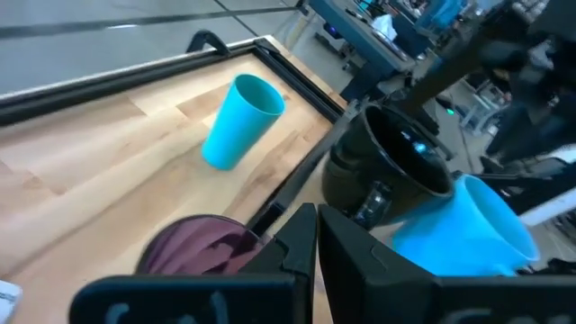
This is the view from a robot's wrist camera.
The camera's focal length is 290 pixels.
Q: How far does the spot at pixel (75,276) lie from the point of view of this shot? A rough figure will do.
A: Around 27 cm
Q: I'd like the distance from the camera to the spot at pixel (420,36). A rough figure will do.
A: Around 113 cm
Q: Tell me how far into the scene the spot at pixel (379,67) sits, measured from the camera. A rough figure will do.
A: Around 101 cm
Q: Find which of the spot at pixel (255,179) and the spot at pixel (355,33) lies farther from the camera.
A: The spot at pixel (355,33)
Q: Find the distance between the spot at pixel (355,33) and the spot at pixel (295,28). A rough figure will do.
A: Around 38 cm
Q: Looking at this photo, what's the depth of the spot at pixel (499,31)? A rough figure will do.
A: Around 46 cm
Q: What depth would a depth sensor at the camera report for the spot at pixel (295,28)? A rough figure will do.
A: Around 130 cm
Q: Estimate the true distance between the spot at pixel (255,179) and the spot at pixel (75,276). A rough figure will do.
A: Around 26 cm
